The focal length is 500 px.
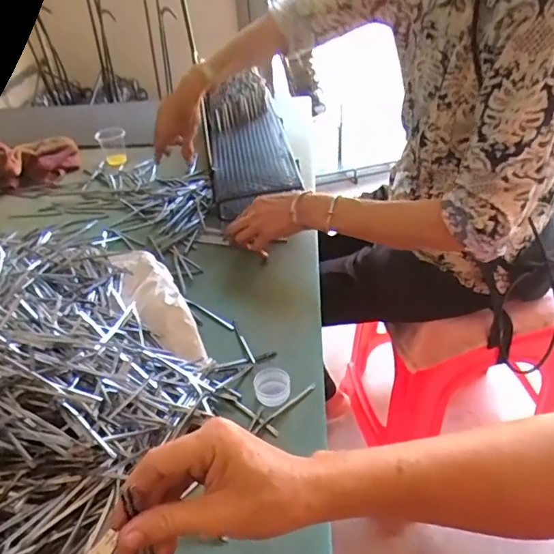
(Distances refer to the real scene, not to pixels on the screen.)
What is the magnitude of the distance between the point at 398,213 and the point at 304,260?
0.684 ft

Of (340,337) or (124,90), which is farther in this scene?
(124,90)

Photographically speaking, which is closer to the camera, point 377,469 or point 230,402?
point 377,469

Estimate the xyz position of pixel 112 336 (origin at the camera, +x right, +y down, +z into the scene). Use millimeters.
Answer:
(-201, 73, 609)

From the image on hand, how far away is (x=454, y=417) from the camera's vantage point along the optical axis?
4.192 feet

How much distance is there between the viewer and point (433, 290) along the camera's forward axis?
838 millimetres

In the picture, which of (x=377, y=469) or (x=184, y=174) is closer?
(x=377, y=469)

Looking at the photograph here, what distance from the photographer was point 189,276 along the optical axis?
76.2 centimetres

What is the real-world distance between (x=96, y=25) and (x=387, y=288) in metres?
1.486

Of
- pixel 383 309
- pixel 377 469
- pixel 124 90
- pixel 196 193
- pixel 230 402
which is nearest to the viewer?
pixel 377 469

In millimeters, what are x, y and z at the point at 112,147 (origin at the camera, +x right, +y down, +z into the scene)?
(-384, -304, 1166)

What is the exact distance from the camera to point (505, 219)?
58.8cm

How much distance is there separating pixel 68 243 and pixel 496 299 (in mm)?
713

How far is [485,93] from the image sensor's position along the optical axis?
573 millimetres

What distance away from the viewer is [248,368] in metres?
0.604

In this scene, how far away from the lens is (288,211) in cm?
72.2

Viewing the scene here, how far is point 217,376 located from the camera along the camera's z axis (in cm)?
59.2

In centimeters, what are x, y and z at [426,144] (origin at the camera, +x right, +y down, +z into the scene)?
(21.6, -19.1, 72.0)

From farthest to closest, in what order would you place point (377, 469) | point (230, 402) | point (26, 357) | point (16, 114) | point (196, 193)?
point (16, 114), point (196, 193), point (230, 402), point (26, 357), point (377, 469)

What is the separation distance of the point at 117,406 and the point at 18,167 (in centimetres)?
76.0

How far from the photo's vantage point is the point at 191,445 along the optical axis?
298 millimetres

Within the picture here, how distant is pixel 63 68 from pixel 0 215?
114.9 cm

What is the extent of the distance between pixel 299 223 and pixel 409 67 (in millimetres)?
284
